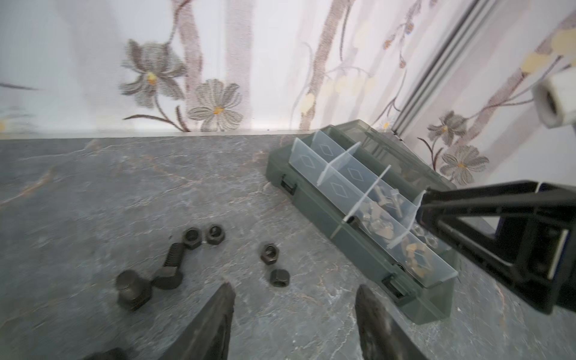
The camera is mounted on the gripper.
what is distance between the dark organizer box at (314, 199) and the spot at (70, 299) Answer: 26.1 centimetres.
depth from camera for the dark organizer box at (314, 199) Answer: 28.5 centimetres.
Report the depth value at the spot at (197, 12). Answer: 29.1 centimetres.
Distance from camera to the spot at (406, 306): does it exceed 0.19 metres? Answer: Yes.
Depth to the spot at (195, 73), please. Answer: 34.0 centimetres.
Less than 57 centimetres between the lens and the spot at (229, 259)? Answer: Yes.
